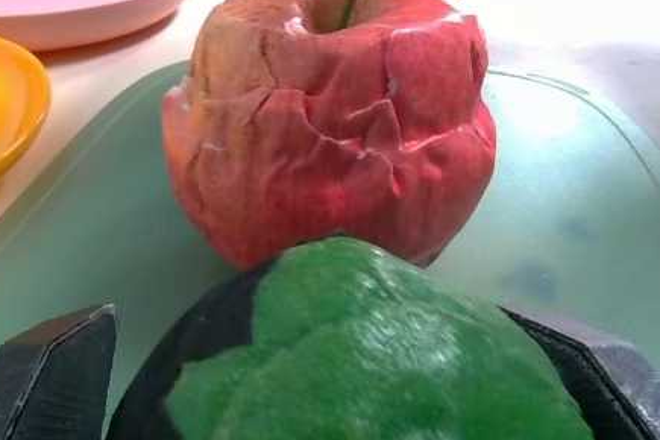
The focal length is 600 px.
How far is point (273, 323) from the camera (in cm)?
6.6
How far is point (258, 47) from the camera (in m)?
0.114
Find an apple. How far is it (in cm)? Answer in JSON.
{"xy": [326, 113], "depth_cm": 11.0}
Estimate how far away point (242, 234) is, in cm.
12.6
